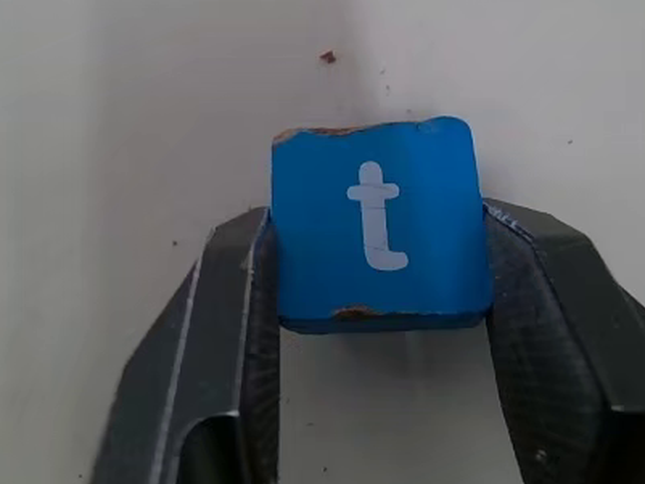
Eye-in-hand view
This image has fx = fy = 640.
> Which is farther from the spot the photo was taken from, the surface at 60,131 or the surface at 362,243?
surface at 60,131
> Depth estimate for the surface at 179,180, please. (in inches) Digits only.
4.5
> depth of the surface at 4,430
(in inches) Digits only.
4.3
